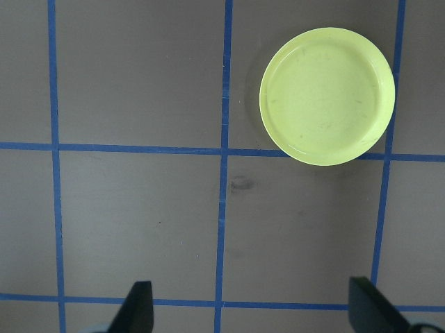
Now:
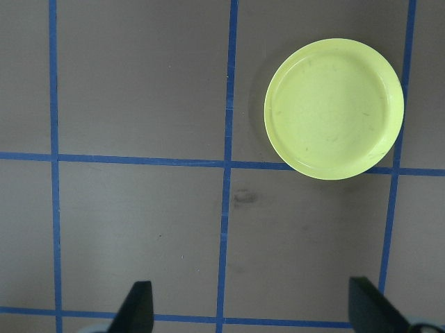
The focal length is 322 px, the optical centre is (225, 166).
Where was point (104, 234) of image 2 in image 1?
[105, 222]
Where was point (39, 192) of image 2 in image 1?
[41, 181]
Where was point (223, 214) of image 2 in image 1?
[221, 201]
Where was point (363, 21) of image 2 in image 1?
[355, 10]
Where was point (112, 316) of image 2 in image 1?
[114, 303]
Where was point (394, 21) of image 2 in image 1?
[385, 11]
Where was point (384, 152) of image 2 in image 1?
[376, 139]
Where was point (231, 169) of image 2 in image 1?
[228, 157]
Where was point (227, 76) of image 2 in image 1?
[223, 65]
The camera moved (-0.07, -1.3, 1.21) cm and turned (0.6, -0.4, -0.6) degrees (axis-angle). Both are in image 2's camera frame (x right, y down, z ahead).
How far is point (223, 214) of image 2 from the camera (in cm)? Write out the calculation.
In image 1: (221, 201)
Lens distortion: small
Corrected for the turn = (221, 201) rotated by (-0.6, 0.4, 0.6) degrees = (223, 204)
Shift in y = 204 - 214 = -10 px
Pixels from centre = 204 - 166 = 38 px
Depth = (focal length × move down - pixels from centre × move ahead) / shift = (322 × (-1.3) - 38 × 1.21) / (-10) = (-418.6 - 45.98) / (-10) = -464.58 / (-10) = 46.5 cm
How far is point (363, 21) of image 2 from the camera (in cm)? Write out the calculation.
In image 1: (355, 10)
Lens distortion: small
Corrected for the turn = (355, 10) rotated by (-0.6, 0.4, 0.6) degrees = (359, 15)
Shift in y = 15 - 21 = -6 px, too small to triangulate
Depth by eye ≈ 42.7 cm
